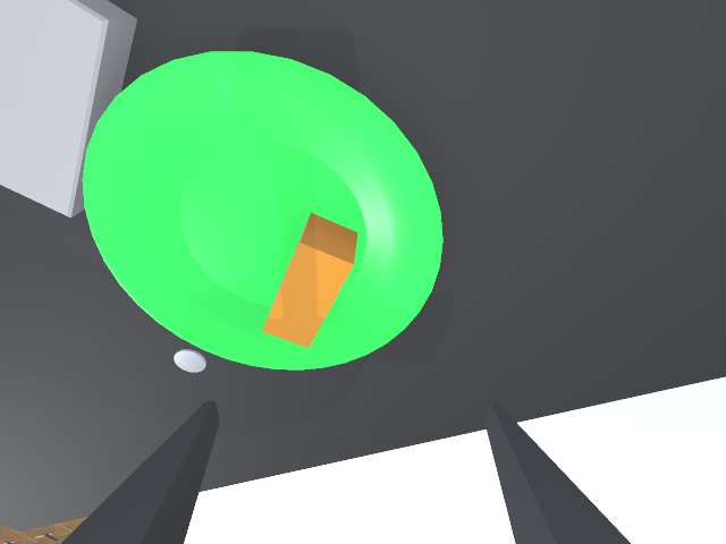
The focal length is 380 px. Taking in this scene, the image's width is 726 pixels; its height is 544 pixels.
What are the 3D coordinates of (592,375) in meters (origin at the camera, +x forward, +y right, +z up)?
(0.298, 0.179, -0.081)

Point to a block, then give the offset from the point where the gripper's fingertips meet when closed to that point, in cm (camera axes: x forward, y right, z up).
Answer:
(312, 280), offset (7.9, -2.4, 4.2)

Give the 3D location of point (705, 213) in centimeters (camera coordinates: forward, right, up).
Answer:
(21.9, 19.6, 3.3)

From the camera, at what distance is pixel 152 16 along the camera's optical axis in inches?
7.00

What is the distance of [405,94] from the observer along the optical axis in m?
0.19

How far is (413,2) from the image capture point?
170mm

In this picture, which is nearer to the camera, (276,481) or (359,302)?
(359,302)

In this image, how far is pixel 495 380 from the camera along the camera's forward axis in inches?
12.06

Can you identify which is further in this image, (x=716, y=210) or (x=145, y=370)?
(x=145, y=370)

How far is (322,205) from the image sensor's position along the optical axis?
0.733 feet

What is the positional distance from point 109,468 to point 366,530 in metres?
0.37

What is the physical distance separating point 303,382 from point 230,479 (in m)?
0.19

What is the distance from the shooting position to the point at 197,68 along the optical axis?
170mm

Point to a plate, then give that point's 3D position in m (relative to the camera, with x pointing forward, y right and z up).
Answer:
(243, 198), at (0.223, -0.070, 0.043)

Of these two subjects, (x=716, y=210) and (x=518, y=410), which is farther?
(x=518, y=410)

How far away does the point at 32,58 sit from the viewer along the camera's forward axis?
0.17 metres

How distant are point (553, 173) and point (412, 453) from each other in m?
0.57

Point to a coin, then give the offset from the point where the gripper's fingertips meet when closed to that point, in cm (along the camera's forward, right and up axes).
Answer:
(190,360), offset (18.0, -13.7, -2.5)

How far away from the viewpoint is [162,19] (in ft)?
0.58

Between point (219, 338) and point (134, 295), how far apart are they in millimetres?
61
